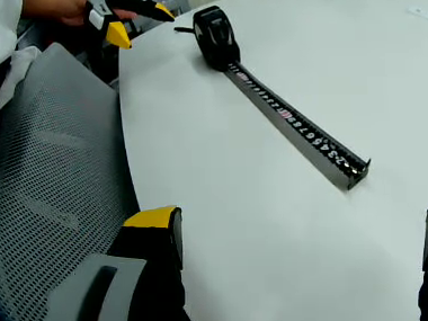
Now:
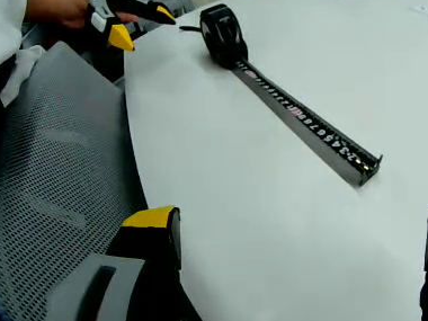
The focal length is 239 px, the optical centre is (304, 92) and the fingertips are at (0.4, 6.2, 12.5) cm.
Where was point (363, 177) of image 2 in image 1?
[351, 181]
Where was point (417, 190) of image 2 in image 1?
[408, 193]
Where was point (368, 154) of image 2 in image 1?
[356, 158]
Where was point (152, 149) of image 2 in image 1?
[149, 148]
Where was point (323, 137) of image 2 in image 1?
[312, 141]
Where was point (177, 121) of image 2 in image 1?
[170, 122]
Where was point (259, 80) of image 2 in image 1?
[250, 82]
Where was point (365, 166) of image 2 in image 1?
[353, 169]
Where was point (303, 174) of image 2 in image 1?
[294, 176]
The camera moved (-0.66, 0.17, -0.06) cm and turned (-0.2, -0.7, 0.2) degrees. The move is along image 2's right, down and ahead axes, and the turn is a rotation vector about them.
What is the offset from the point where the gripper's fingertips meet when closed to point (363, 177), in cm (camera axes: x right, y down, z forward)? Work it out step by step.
In image 1: (351, 181)
Lens distortion: small
Corrected for the turn = (351, 181) rotated by (0.2, 0.7, -0.2) degrees = (354, 180)
Parallax in x = 354 - 363 = -9 px, too small to triangulate
Estimated depth ≈ 18.2 cm
Right of the camera ≈ 4.8 cm
Down from the camera ≈ 6.9 cm
Offset = (right, down, depth) - fingertips = (4.8, 6.9, 18.2) - (0.4, 6.2, 12.5) = (4.4, 0.7, 5.7) cm
If I closed now, would that point be between the fingertips? no
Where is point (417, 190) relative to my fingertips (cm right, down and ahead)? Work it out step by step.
In image 1: (408, 193)
Lens distortion: too large to triangulate
Estimated depth ≈ 17.4 cm
Right of the camera ≈ 9.5 cm
Down from the camera ≈ 8.3 cm
Offset = (right, down, depth) - fingertips = (9.5, 8.3, 17.4) - (0.4, 6.2, 12.5) = (9.1, 2.1, 4.9) cm
If I closed now, would that point be between the fingertips? no
